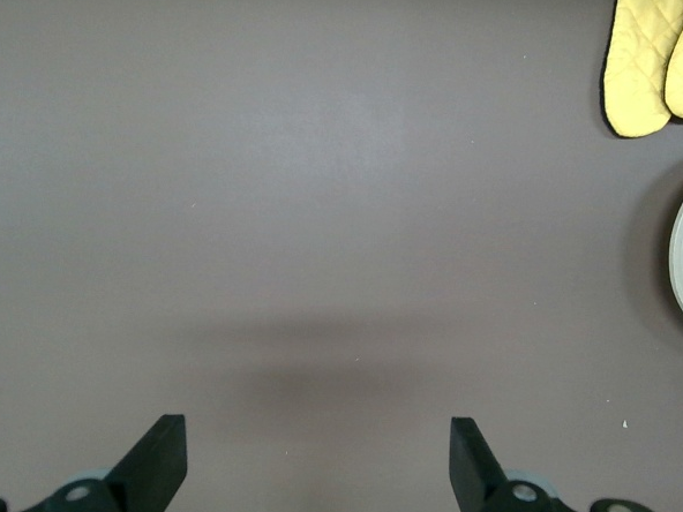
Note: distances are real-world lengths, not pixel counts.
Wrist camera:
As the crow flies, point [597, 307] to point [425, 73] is 15.5 in.
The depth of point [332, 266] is 23.1 in.
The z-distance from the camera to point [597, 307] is 23.9 in.
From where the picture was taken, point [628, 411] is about 24.6 in away.
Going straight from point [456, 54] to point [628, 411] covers 21.6 in.
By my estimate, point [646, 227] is 23.6 in from the camera.
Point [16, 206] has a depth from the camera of 22.5 in.
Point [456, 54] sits 22.4 in from the camera.
